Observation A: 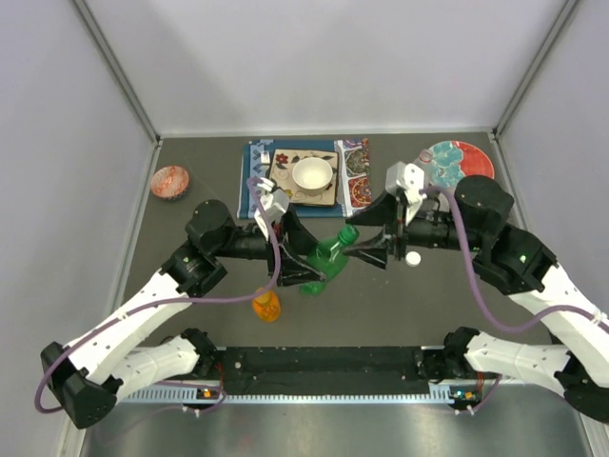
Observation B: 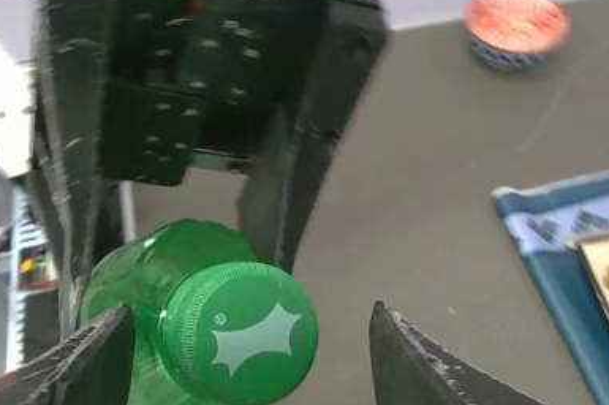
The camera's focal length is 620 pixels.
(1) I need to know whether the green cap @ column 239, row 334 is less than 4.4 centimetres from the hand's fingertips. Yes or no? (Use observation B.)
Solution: yes
